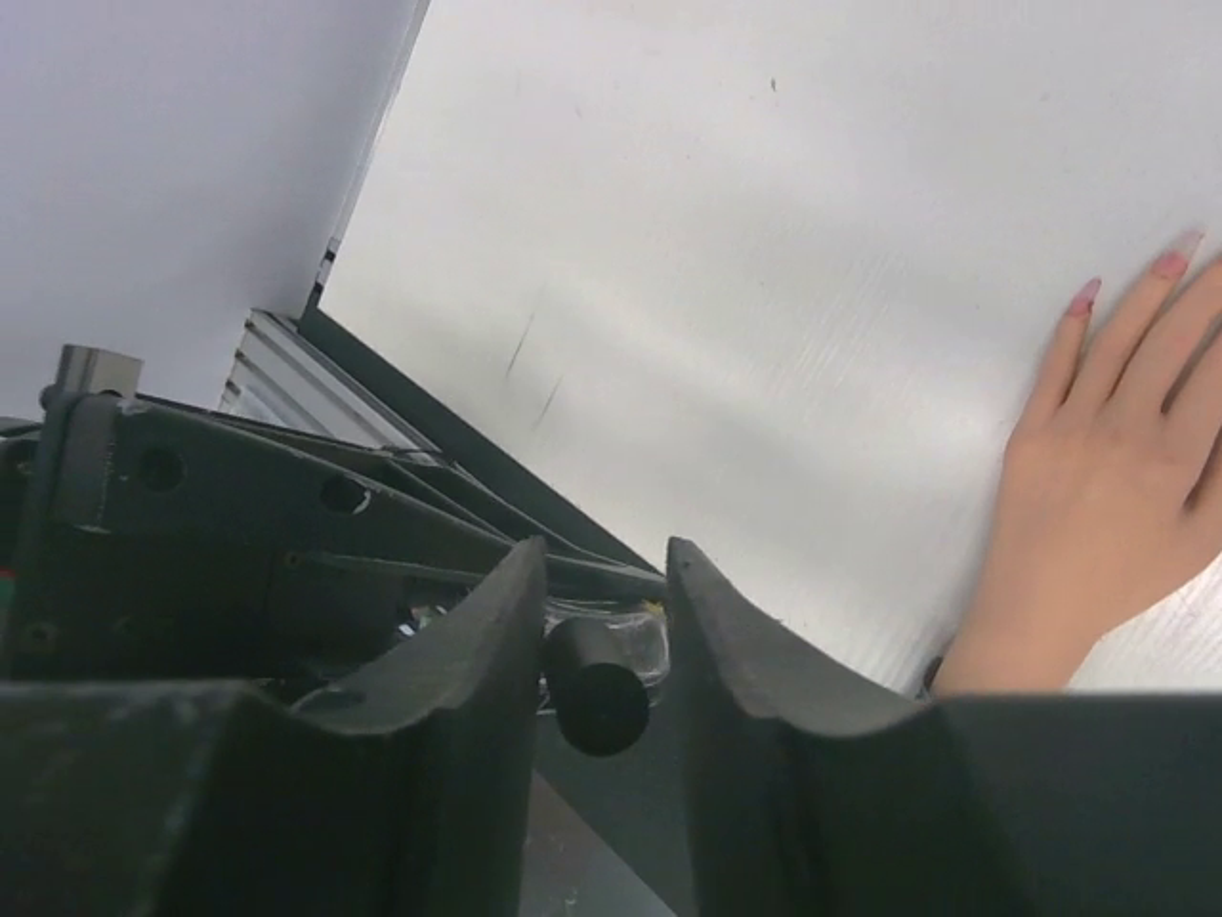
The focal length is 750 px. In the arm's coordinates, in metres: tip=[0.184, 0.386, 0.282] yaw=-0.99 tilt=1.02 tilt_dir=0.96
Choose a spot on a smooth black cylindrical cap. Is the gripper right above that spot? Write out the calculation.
Smooth black cylindrical cap: at (600, 698)
Going straight down, the gripper lands at: (889, 516)
Gap right in the picture: about 0.012 m (measured in the arm's xy plane; from this camera angle, the point appears left of the landing spot)
Gap up in the picture: about -0.021 m
Picture right, in the arm's axes = (cos(yaw), sin(yaw)) = (cos(-0.99), sin(-0.99)) = (0.549, -0.836)
Picture up, in the arm's axes = (-sin(yaw), cos(yaw)) = (0.836, 0.549)
Move = gap right * picture right + gap up * picture up = 0.012 * (0.549, -0.836) + (-0.021) * (0.836, 0.549) = (-0.011, -0.022) m
Target = tip + move = (0.184, 0.386) + (-0.011, -0.022) = (0.173, 0.364) m
Distance to move = sqrt((-0.011)^2 + (-0.022)^2) = 0.025 m
Lined up (within 0.02 m)? 0.025 >= 0.02, so no
